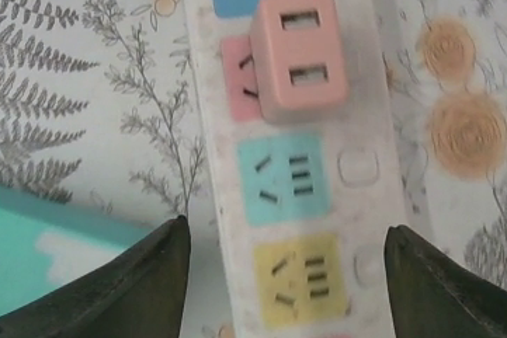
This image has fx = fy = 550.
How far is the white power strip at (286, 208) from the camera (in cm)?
22.5
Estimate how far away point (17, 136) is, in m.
0.238
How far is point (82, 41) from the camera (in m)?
0.243
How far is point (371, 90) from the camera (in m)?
0.228
